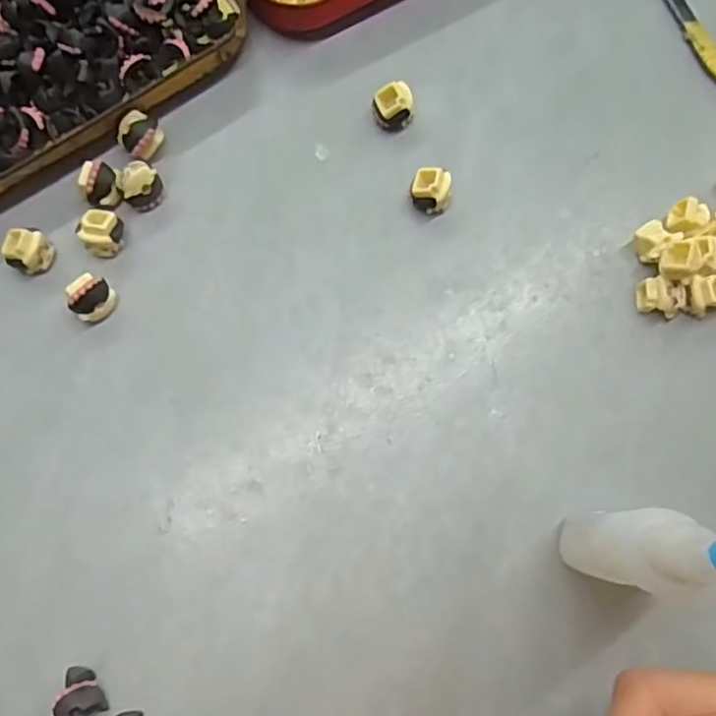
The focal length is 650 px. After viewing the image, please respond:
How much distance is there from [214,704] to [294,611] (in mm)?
38

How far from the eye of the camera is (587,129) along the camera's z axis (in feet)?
0.887

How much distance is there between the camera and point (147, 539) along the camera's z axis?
23.0cm

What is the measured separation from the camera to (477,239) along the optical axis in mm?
258

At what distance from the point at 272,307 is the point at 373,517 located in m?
0.088

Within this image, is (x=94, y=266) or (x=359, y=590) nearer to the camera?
(x=359, y=590)

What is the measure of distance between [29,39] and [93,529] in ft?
0.633

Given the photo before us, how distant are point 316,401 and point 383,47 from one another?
0.508 feet

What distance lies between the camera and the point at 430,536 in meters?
0.230

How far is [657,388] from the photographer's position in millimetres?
245

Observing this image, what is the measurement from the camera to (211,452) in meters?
0.236

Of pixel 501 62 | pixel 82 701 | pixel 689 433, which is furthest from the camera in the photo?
pixel 501 62

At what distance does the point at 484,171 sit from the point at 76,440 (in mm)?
189

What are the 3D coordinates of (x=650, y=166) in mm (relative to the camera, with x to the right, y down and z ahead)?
(120, -79, 267)

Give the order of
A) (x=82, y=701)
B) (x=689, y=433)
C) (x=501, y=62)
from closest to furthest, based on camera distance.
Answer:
(x=82, y=701) → (x=689, y=433) → (x=501, y=62)

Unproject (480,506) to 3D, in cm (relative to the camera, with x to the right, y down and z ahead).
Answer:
(4.4, 5.3, 23.2)

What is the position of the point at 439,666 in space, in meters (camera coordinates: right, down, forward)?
(0.027, 0.104, 0.220)

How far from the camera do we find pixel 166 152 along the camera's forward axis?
263 mm

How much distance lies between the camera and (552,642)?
22.1cm

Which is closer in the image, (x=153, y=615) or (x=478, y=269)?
(x=153, y=615)

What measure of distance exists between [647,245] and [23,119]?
0.796 ft

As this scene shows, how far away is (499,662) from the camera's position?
0.220 m

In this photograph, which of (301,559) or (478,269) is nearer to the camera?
(301,559)
